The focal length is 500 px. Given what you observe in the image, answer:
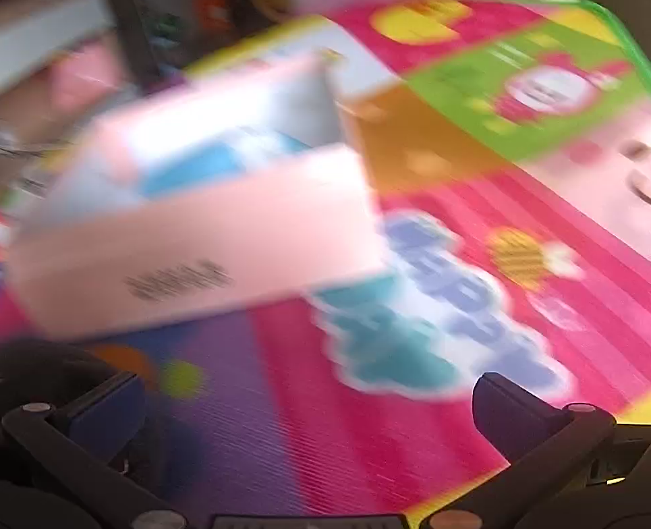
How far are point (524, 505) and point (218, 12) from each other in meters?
4.603

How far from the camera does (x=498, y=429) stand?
0.109m

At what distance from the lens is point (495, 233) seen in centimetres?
27.2

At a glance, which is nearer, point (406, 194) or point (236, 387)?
point (236, 387)

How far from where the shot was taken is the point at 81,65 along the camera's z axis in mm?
1994

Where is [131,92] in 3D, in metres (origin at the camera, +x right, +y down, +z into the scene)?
(-0.966, -0.864, 2.286)

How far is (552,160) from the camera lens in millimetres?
318

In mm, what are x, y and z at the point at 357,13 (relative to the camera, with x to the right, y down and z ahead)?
(44, -326, 598)

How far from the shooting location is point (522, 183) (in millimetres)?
307

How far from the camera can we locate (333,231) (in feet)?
0.739

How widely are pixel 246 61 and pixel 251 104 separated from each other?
0.847 feet

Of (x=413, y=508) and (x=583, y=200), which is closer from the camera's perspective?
(x=413, y=508)

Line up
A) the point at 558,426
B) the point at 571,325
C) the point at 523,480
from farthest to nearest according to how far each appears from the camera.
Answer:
1. the point at 571,325
2. the point at 558,426
3. the point at 523,480

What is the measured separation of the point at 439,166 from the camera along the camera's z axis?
1.120ft

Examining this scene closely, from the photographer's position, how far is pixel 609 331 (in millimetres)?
197

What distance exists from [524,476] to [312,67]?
34.4cm

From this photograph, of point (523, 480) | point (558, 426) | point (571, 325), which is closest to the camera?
point (523, 480)

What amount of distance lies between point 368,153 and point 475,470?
0.269m

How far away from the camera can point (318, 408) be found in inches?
7.55

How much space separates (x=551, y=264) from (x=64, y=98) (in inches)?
95.34

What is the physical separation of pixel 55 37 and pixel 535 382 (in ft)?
7.272

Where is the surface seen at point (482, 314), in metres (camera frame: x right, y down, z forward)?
(0.071, 0.023, 0.220)

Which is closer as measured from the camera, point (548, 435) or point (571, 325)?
point (548, 435)
